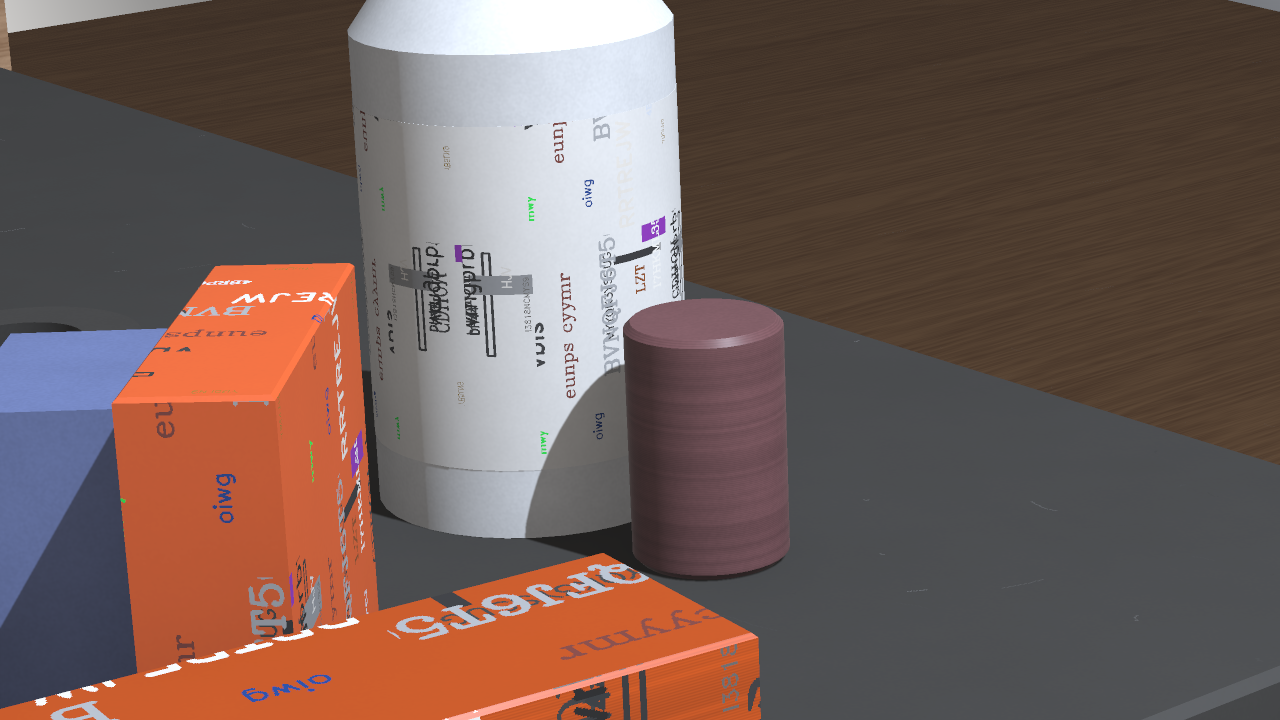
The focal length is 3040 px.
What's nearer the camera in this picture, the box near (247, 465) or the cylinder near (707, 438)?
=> The box sits closer.
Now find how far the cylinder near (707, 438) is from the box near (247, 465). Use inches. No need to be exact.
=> Somewhere around 5 inches.
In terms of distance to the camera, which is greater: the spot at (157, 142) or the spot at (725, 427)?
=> It's the spot at (157, 142).
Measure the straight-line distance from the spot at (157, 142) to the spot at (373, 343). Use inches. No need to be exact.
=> They're about 15 inches apart.
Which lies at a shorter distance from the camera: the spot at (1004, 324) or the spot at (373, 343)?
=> Should be the spot at (373, 343).
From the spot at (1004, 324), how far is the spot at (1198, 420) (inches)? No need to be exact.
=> The distance is about 16 inches.
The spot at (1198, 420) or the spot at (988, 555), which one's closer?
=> The spot at (988, 555) is the nearer one.
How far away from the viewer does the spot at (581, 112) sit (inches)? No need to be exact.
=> Looks like 24 inches.
